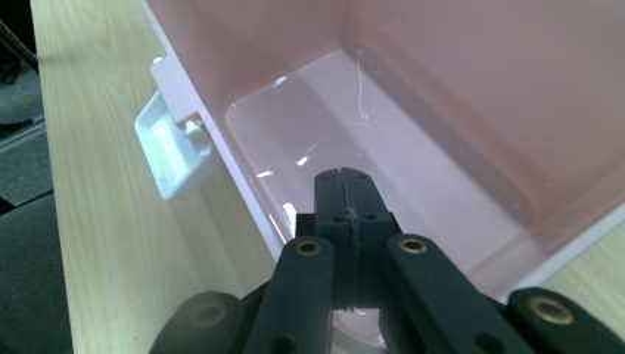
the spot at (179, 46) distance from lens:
21.2 cm
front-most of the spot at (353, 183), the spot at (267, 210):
the spot at (353, 183)
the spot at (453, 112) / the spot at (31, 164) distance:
137.7 cm
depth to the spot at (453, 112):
23.9 cm
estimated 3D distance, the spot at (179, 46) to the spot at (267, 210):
12.5 cm
